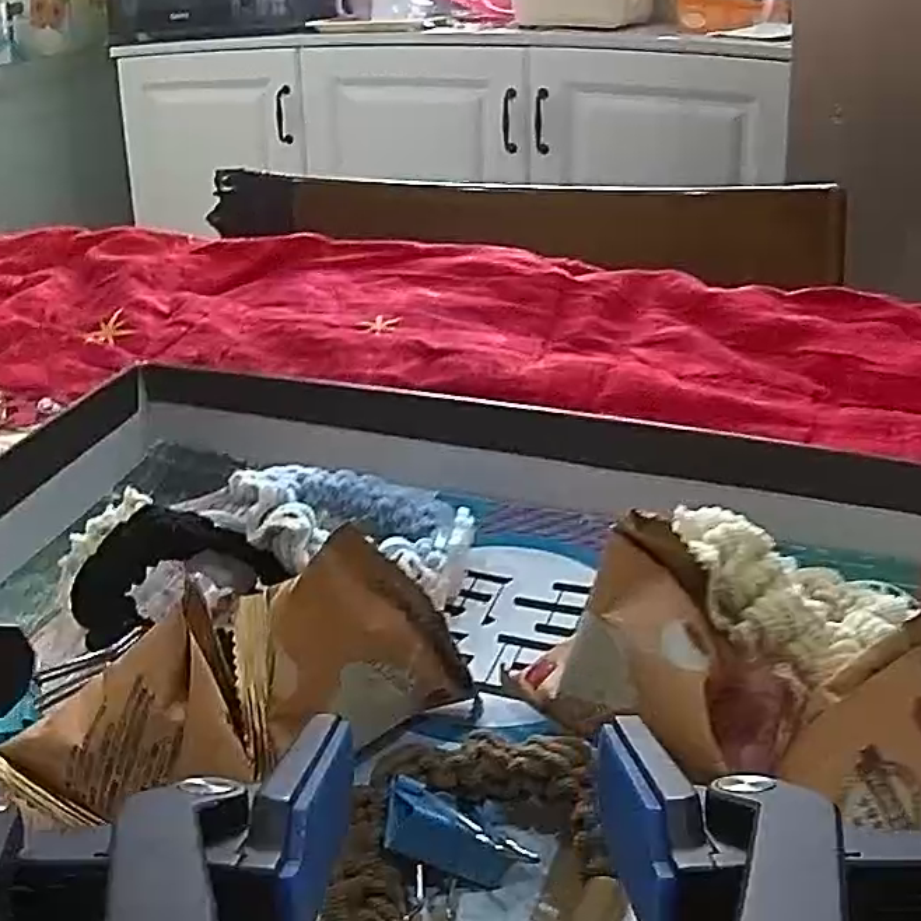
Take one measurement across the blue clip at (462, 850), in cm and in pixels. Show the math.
Real size ≈ 2.6 cm
Edges: (387, 806), (504, 875)
Size in pixels = √((504 − 387)² + (875 − 806)²) = 136 px
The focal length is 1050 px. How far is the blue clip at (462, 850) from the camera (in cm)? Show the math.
Depth = focal length × real size ÷ size in pixels = 1050 × 2.6 ÷ 136 = 20.1 cm
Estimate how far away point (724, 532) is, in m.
0.22
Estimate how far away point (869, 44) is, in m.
1.11
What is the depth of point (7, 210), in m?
1.96
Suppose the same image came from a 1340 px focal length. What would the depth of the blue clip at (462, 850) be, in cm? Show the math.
Depth = focal length × real size ÷ size in pixels = 1340 × 2.6 ÷ 136 = 25.6 cm
